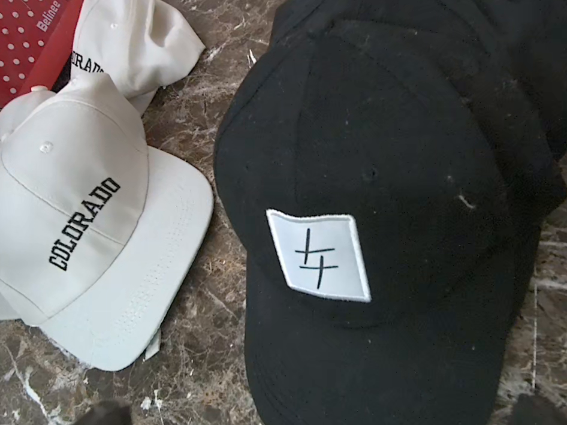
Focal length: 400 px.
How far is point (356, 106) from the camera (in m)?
0.17
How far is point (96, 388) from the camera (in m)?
0.33
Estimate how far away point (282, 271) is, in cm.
22.2
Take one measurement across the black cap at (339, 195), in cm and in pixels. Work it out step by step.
Real span: about 18.2 cm
Edge pixels: (216, 153), (533, 262)
Apparent span = sqrt((533 - 216)^2 + (262 - 153)^2) = 335 px
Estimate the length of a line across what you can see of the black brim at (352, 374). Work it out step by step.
Real span: about 15.3 cm
Edge pixels: (249, 387), (503, 356)
Apparent span = sqrt((503 - 249)^2 + (387 - 356)^2) = 256 px
